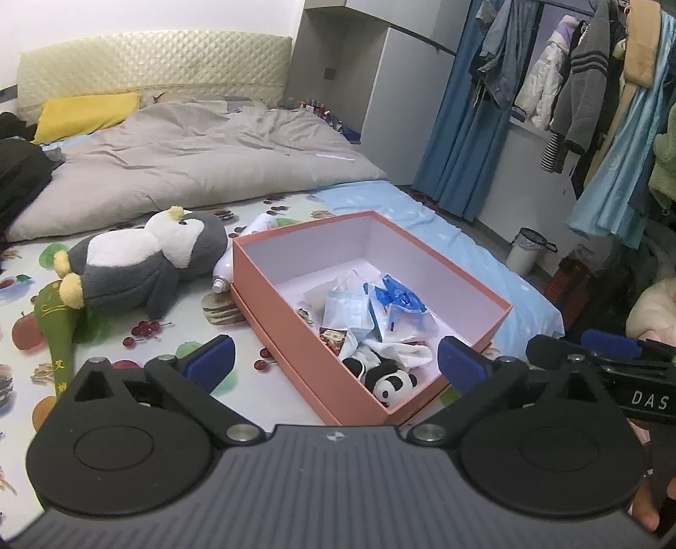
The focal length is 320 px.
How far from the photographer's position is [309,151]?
117.0 cm

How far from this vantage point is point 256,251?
503 millimetres

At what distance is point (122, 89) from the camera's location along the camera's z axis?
1.316m

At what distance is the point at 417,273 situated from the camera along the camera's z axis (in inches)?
23.38

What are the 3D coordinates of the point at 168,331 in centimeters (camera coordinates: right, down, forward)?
(-26.2, 10.2, 43.6)

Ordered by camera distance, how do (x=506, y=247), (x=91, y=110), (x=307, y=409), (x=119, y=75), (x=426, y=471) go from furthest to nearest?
(x=506, y=247) → (x=119, y=75) → (x=91, y=110) → (x=307, y=409) → (x=426, y=471)

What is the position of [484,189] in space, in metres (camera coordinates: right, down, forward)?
(1.163, -0.603, 2.268)

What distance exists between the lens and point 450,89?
2.118m

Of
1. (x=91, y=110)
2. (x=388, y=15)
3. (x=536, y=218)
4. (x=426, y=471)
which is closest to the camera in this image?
(x=426, y=471)

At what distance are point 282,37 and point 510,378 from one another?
2.256 m

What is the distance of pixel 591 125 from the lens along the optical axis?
0.740 metres

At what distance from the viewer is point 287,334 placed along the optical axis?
1.265ft

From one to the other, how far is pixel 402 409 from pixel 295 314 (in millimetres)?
159

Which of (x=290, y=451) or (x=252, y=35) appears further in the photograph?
(x=252, y=35)

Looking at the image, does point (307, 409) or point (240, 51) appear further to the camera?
point (240, 51)

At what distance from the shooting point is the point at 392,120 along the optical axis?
2.079 m

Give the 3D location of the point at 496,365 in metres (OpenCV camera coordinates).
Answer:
(0.052, 0.033, 0.091)

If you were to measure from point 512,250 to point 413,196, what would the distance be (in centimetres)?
97.0

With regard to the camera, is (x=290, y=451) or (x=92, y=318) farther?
(x=92, y=318)

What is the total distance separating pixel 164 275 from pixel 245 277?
5.54 inches

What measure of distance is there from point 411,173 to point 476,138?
657 mm

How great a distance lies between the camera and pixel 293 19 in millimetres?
1677

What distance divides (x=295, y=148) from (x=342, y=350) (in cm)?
94.2
